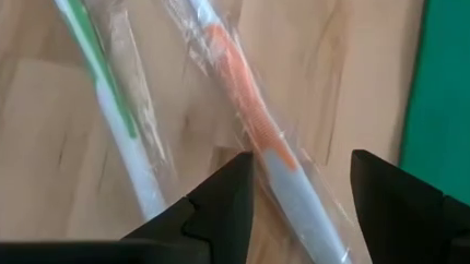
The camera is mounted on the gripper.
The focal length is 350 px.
Prompt: how far in front of the tool tip is the orange-handled toothbrush at [245, 103], along the approach
In metres, please. A rough figure will do. Number only.
Response: 0.03

Prompt: Where's the orange-handled toothbrush at [245, 103] relative to the claw, left or right?
Response: left

